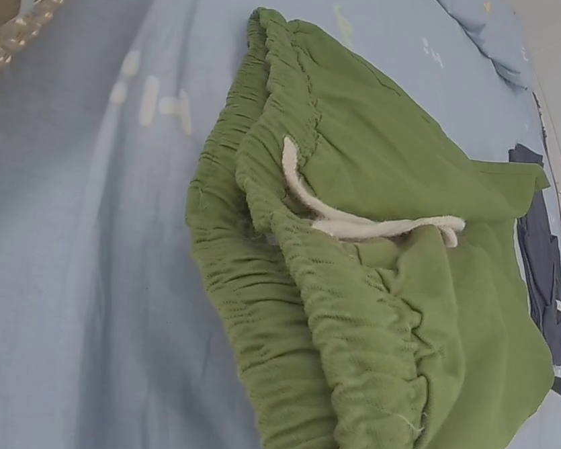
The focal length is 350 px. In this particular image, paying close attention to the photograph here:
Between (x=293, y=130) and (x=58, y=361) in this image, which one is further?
(x=293, y=130)

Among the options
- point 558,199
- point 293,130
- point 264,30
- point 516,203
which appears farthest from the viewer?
point 558,199

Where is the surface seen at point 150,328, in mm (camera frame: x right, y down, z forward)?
(-55, 41, 138)

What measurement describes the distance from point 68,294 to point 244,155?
0.089 m

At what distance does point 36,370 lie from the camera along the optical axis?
4.22 inches

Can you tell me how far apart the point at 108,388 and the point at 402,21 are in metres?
0.499

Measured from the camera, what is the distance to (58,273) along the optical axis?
0.124m

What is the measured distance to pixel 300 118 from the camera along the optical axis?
6.89 inches

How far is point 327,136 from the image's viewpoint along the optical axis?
186mm

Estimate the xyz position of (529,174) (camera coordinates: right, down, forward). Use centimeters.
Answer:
(32.5, -8.5, 40.9)

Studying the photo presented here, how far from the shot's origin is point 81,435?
0.350 ft

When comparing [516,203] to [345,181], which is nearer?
[345,181]

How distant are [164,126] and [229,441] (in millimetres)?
154

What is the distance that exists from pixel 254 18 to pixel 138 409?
9.50 inches

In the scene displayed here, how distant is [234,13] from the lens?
23.1cm

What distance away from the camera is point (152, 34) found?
0.180 m

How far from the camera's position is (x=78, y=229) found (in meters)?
0.133

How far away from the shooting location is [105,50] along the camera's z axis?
165mm

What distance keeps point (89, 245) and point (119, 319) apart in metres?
0.032

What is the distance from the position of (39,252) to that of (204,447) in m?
0.108

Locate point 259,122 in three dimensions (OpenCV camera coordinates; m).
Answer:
(-0.010, -0.046, 0.161)

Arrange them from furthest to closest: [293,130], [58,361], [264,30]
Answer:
[264,30] > [293,130] > [58,361]
